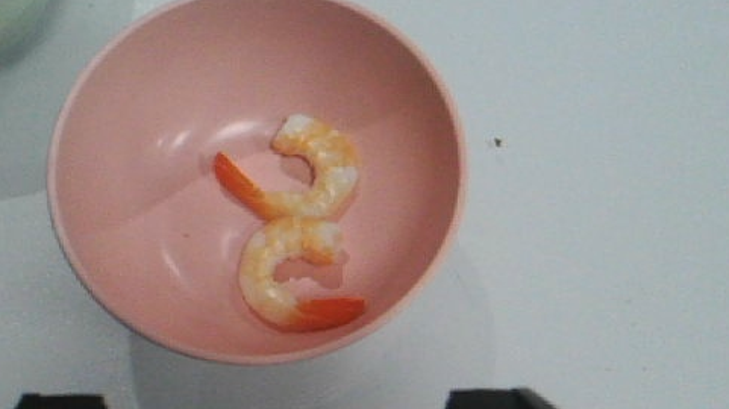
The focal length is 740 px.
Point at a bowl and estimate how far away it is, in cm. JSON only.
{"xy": [202, 78], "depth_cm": 28.1}
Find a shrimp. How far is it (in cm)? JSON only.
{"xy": [311, 240], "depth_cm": 27.1}
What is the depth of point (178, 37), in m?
0.267
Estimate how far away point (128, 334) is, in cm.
28.4
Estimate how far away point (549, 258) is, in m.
0.287
